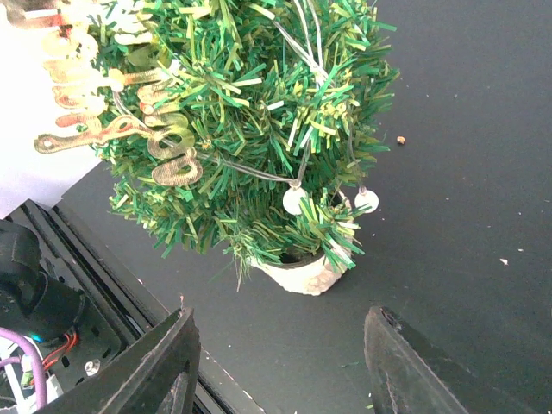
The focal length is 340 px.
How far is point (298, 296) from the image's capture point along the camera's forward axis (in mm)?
331

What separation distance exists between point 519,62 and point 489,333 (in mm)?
361

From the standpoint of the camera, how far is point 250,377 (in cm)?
29.9

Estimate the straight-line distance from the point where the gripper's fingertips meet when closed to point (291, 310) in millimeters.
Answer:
239

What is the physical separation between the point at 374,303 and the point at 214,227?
0.612ft

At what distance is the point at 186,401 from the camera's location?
8.5 cm

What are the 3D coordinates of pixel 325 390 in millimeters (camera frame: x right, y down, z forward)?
(43, 149, 274)

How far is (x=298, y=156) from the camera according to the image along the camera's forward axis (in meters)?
0.164

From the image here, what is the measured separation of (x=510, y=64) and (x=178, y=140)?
1.552 ft

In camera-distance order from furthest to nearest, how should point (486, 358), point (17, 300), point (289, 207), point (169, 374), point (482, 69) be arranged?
1. point (482, 69)
2. point (17, 300)
3. point (486, 358)
4. point (289, 207)
5. point (169, 374)

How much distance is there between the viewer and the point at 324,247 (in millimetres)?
192

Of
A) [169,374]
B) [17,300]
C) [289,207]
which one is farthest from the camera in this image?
[17,300]

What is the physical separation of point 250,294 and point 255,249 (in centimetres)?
19.0

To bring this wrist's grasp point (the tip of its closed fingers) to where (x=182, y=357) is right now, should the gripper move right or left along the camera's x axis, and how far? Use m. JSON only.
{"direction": "left", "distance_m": 0.025}

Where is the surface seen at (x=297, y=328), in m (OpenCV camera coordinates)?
(0.023, 0.111, 0.313)

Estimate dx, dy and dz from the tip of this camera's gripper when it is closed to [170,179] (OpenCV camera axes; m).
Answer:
(-0.046, -0.045, 0.048)

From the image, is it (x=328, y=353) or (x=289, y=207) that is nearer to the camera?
(x=289, y=207)

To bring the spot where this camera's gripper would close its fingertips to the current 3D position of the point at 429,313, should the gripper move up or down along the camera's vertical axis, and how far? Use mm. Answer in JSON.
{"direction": "down", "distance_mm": 56}

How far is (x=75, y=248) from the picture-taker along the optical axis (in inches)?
19.34

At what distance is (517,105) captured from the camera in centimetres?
38.7

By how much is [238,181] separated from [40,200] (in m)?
0.608

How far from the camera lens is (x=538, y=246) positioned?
289mm

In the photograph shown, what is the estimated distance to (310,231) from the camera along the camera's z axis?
0.600ft

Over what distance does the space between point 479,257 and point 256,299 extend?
212 mm

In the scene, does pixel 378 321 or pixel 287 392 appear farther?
pixel 287 392

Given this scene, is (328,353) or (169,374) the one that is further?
(328,353)

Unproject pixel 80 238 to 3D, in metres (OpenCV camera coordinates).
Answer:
(-0.288, 0.046, 0.503)
